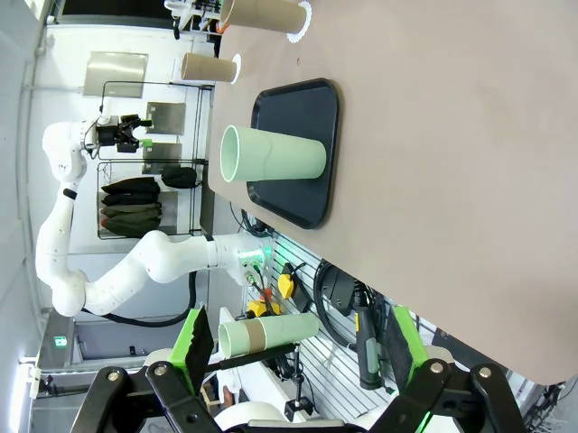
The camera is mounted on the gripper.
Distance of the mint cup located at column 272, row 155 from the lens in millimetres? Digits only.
474
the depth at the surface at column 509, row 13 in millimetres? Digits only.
232
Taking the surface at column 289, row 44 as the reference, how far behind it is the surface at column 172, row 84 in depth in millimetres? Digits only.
3221
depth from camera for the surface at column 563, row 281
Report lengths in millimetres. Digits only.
220
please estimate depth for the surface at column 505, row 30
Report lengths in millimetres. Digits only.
243
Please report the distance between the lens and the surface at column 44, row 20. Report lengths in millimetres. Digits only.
2552
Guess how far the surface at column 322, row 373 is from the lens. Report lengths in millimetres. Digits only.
812
